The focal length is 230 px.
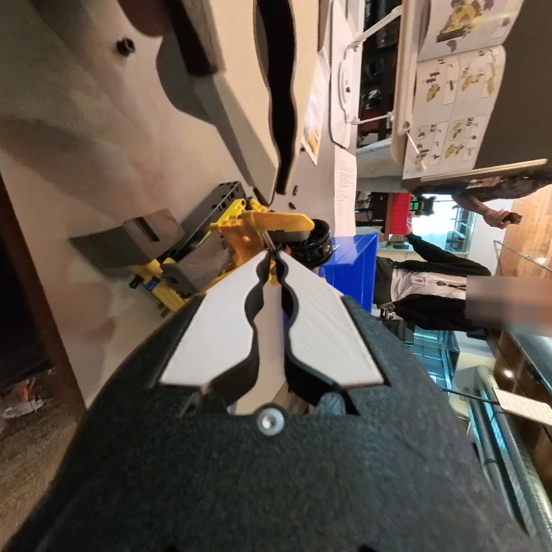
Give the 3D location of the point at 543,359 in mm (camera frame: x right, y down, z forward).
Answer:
(3628, 1135, 3137)

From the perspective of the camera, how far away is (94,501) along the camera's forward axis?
1.62 inches

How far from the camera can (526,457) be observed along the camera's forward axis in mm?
3891

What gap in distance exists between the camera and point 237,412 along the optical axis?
0.964 ft

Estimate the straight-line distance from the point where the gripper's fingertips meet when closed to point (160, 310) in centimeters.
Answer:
10.6

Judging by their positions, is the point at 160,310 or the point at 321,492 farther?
the point at 160,310

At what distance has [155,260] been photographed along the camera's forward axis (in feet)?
0.476

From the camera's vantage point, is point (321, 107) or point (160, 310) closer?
point (160, 310)

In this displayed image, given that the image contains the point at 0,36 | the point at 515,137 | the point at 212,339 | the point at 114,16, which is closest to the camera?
the point at 212,339

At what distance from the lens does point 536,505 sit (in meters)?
3.328

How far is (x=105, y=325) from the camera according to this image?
150 mm

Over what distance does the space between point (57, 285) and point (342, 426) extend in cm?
15.7

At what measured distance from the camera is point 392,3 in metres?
1.436

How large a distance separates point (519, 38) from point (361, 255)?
1.354 ft

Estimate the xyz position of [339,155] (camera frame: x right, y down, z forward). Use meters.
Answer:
(0.149, -0.284, 0.549)

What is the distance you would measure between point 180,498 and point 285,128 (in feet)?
0.456

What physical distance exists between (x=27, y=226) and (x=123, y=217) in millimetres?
47

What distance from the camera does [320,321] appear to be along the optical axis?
84 mm

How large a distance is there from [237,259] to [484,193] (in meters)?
1.689

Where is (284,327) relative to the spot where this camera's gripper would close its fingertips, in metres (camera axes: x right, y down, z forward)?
(0.014, 0.100, 0.235)

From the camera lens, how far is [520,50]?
14.11 inches

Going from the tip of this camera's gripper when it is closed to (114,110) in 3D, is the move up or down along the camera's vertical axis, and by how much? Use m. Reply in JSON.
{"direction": "up", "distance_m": 0.087}

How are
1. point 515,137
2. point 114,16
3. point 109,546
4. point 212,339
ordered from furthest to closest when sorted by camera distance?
point 515,137, point 114,16, point 212,339, point 109,546

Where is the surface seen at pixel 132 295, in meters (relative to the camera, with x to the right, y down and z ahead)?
(-0.101, 0.014, 0.164)

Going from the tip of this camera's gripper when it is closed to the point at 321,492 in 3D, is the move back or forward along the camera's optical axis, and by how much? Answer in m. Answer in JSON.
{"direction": "back", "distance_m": 0.110}

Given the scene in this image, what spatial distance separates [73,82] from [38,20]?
0.077 feet

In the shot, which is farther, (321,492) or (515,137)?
(515,137)
